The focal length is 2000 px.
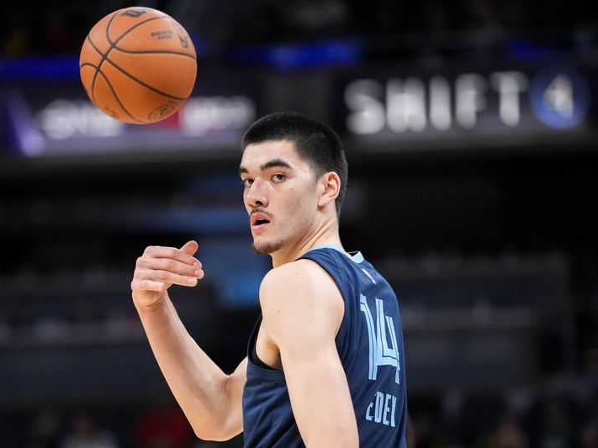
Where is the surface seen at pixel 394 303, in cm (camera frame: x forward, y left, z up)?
(578, -27, -23)

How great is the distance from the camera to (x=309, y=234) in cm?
566

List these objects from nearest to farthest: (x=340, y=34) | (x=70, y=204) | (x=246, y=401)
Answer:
1. (x=246, y=401)
2. (x=340, y=34)
3. (x=70, y=204)

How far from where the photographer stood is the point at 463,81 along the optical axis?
27795 mm

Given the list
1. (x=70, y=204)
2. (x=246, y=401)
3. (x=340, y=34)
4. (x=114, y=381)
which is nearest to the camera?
(x=246, y=401)

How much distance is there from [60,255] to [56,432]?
59.4 feet

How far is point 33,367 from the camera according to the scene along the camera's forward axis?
25169 millimetres

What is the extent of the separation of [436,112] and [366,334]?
23255 mm

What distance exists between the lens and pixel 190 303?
2740cm

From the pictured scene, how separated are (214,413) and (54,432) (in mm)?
17495

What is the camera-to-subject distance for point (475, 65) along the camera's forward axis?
27702mm

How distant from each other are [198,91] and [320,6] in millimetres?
3304

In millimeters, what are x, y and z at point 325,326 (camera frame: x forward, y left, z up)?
(4840, -63, -248)

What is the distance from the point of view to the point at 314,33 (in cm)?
3010

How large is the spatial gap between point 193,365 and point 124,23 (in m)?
1.49

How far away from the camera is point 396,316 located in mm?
5752

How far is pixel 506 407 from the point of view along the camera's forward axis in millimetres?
22795

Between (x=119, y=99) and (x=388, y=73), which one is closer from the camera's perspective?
(x=119, y=99)

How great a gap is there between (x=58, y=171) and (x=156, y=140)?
222 cm

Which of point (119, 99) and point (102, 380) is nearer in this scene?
point (119, 99)

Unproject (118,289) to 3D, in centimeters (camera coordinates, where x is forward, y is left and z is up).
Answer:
(2817, 255, -92)

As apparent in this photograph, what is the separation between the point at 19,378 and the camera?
2520cm
